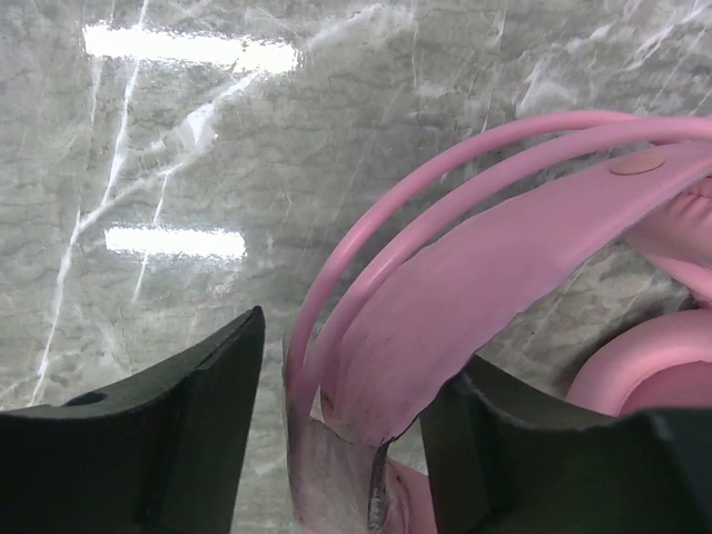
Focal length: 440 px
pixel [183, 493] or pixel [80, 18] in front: pixel [183, 493]
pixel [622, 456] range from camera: 38 millimetres
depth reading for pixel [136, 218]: 178 millimetres
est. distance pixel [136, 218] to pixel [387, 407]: 134 millimetres
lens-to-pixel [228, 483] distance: 111 millimetres
